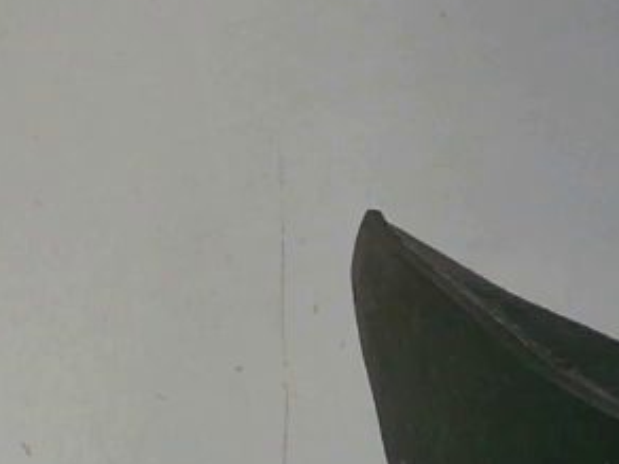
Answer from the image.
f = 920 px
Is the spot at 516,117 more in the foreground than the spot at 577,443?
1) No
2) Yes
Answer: 1
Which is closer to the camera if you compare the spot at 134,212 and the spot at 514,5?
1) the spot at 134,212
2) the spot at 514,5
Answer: 2
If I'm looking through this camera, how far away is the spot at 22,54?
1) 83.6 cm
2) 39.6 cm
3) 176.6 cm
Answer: 2
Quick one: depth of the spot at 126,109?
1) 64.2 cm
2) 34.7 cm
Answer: 2
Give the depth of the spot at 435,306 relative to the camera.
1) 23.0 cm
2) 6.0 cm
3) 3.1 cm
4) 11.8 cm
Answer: 4
